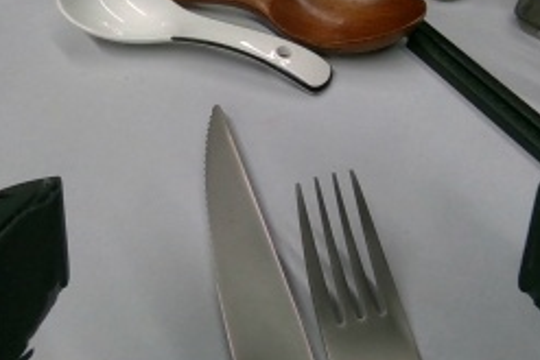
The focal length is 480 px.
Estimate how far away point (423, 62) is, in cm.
19.1
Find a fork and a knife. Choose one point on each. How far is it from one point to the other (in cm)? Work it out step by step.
Fork: at (372, 350), depth ~ 12.5 cm
Knife: at (270, 345), depth ~ 12.7 cm
Offset across the image ~ 2.7 cm
Depth offset = 12.7 - 12.5 = 0.2 cm
Straight-line distance = sqrt(offset across the image**2 + depth offset**2) = sqrt(2.7**2 + 0.2**2) = 2.7 cm
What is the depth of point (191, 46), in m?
0.216
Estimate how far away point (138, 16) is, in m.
0.217
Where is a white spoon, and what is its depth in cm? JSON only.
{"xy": [110, 3], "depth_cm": 22.3}
